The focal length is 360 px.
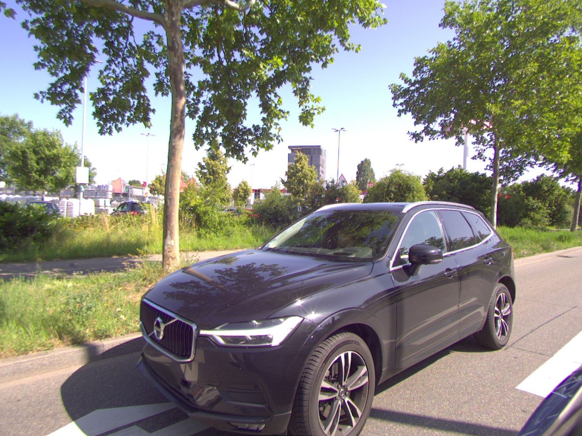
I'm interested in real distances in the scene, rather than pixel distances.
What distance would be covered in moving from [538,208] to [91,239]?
49.1 metres

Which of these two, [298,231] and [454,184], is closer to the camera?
[298,231]

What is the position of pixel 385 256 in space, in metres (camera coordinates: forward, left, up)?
(4.06, -1.03, -0.41)

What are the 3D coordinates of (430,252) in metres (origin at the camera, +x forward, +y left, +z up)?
(3.69, -1.39, -0.33)

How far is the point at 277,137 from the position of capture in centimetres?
805

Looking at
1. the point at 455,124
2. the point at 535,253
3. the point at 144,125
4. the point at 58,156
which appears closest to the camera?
the point at 144,125

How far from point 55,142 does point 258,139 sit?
1045 inches

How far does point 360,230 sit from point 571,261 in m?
12.0

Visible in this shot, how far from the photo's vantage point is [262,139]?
8663 millimetres

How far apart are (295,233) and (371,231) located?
937 millimetres

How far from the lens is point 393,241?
3.10 metres

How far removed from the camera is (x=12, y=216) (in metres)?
10.2

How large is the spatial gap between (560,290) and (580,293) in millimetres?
317

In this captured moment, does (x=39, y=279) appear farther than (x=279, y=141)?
No

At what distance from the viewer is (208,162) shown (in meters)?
22.7

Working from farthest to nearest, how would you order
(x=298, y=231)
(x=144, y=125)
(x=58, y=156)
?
1. (x=58, y=156)
2. (x=144, y=125)
3. (x=298, y=231)

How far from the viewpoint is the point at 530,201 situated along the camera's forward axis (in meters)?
44.9

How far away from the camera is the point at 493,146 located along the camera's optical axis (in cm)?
1601

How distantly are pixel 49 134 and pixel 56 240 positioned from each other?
2186 centimetres

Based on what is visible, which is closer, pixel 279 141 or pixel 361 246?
pixel 361 246

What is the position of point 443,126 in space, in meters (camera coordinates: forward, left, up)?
(17.04, -7.05, 4.05)

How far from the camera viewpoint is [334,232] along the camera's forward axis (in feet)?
15.0

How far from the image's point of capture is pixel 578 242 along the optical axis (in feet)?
59.8
